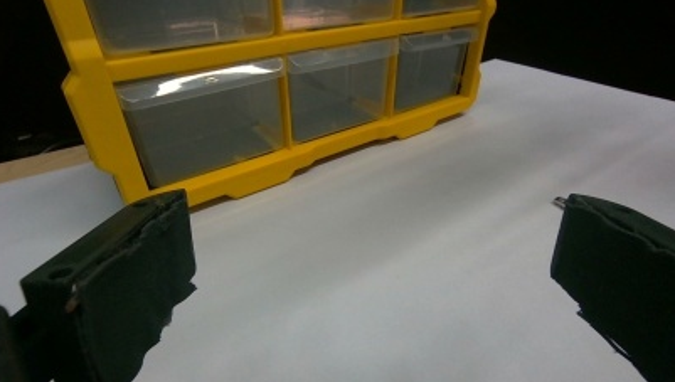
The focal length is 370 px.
The spot at pixel (490, 189) lies at roughly 12.8 inches from the camera.
The spot at pixel (468, 68) is farther from the camera than the spot at pixel (470, 259) by 6.9 inches.
The estimated depth of the spot at pixel (529, 73) from the camera is 23.8 inches.
The distance between the lens and the spot at pixel (330, 83) is 12.9 inches.
The distance from the camera to the spot at pixel (394, 182) comes out to 13.1 inches.
The distance from the camera to the spot at pixel (393, 305) is 8.6 inches.
